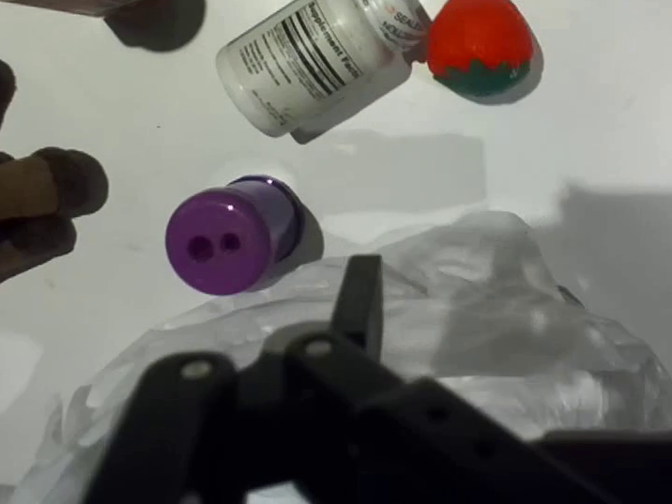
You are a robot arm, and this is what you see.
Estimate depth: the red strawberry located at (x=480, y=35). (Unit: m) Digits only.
0.272
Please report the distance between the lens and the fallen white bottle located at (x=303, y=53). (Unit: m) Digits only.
0.276
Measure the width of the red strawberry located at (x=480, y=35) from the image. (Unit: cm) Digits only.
4.5
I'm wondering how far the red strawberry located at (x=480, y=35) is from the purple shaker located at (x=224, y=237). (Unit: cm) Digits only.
13.3
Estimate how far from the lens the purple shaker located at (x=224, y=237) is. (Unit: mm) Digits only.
285
